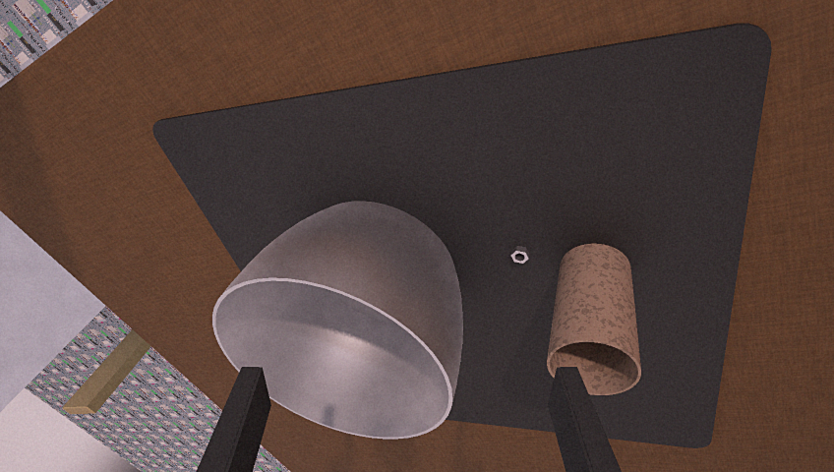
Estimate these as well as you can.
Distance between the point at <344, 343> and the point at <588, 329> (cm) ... 20
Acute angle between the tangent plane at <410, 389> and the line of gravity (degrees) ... 7
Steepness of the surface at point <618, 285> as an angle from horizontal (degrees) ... 88
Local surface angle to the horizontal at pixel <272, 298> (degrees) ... 78
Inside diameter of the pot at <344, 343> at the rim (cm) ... 14
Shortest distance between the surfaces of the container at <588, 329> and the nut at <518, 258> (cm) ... 2
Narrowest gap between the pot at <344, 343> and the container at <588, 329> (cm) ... 5
